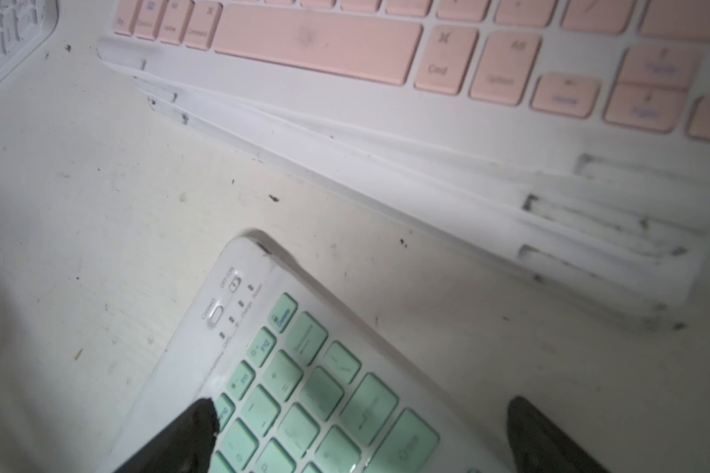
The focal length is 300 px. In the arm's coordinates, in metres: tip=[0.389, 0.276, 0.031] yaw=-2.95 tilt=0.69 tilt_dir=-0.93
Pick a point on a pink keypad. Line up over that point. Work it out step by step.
Pink keypad: pixel (315, 45)
Where the gripper would land: (378, 396)
Error right in the picture ≈ -0.012 m
Error up in the picture ≈ 0.114 m
Picture right, in the arm's axes = (cos(yaw), sin(yaw)) = (cos(-2.95), sin(-2.95)) = (-0.982, -0.190)
Picture up, in the arm's axes = (-sin(yaw), cos(yaw)) = (0.190, -0.982)
Move = error right · picture right + error up · picture up = -0.012 · (-0.982, -0.190) + 0.114 · (0.190, -0.982) = (0.033, -0.110) m
Goal = tip + move = (0.389, 0.276) + (0.033, -0.110) = (0.422, 0.166) m
Length of the move = √(0.033² + (-0.110)²) = 0.115 m
Lined up already (within 0.02 m)? 0.115 ≥ 0.02, so no
